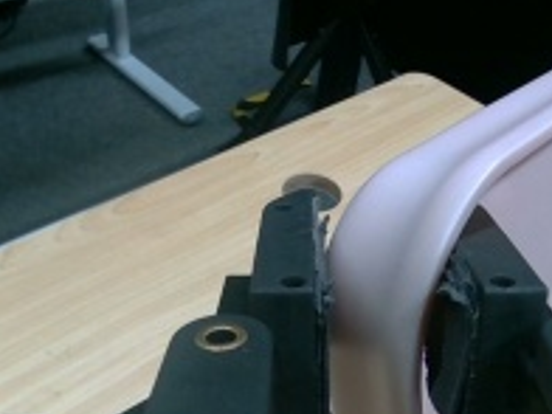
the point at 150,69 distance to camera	1.8 meters
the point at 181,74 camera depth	1.8 meters
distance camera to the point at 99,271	0.4 meters
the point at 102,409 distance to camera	0.4 meters
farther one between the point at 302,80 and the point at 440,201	the point at 302,80
